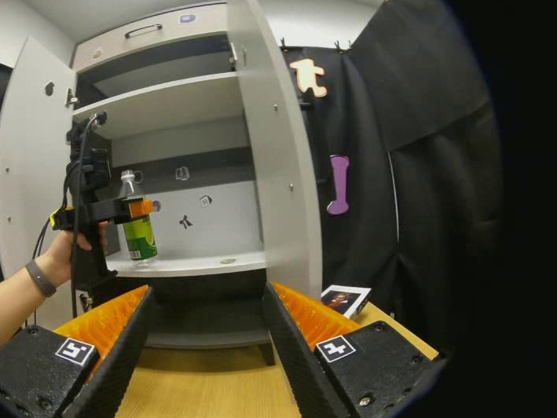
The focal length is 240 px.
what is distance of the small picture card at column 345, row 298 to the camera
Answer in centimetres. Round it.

approximately 58 centimetres

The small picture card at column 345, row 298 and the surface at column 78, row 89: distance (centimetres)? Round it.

approximately 102 centimetres

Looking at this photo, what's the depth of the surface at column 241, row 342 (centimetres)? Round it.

approximately 46 centimetres

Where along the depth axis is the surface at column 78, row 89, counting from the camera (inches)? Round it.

approximately 16 inches

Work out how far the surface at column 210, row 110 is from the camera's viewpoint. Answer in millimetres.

approximately 626 millimetres

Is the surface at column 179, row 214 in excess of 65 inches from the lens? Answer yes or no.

no

